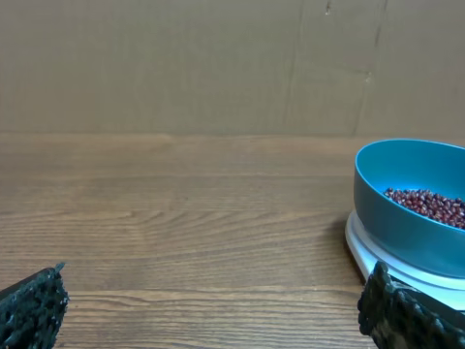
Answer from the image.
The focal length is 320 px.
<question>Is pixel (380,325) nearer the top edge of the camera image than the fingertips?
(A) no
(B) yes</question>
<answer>(A)</answer>
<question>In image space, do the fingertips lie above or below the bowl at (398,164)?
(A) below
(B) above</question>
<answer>(A)</answer>
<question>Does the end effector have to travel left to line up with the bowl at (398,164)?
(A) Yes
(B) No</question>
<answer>(B)</answer>
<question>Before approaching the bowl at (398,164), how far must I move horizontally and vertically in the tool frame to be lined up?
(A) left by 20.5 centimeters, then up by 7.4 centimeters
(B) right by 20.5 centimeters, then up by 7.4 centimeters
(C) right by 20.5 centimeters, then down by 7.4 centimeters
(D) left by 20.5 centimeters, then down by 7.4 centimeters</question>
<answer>(C)</answer>
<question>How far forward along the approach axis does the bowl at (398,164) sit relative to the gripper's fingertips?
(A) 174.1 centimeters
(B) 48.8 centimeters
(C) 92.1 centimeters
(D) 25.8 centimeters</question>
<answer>(D)</answer>
